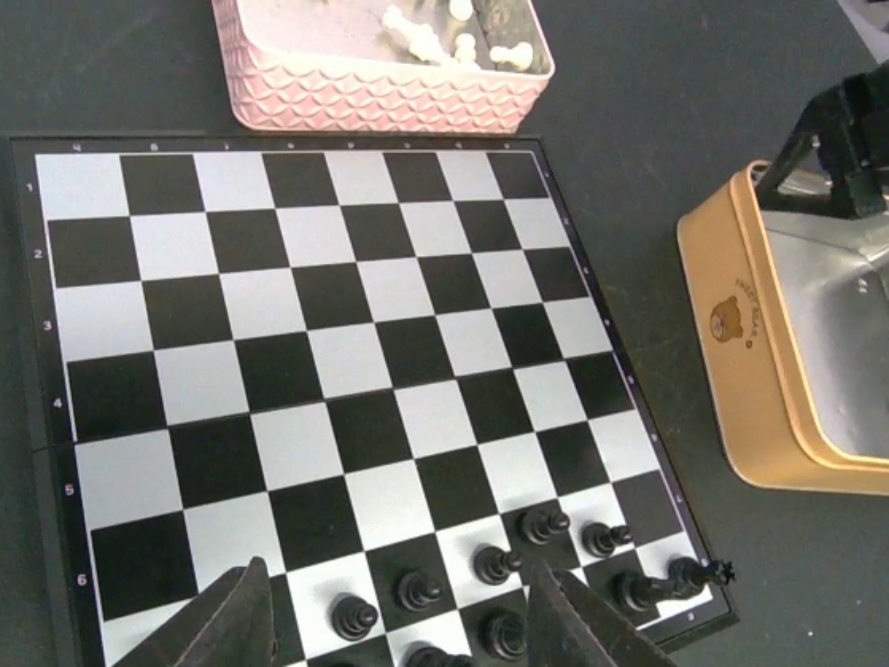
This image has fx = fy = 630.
- My camera shows the pink tin at <312, 64>; should I move up or down in this frame to point straight at it? Return JSON.
- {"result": "up"}
- What's the camera's distance to the board at <323, 357> (centimeters)? Return JSON.
- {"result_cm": 26.9}
- To center the gripper on the pink tin at <312, 64>, go left or right? Return JSON.
- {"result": "left"}
- Side of the board at <323, 357> with respect to the end effector: left or right? Return JSON.
- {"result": "left"}
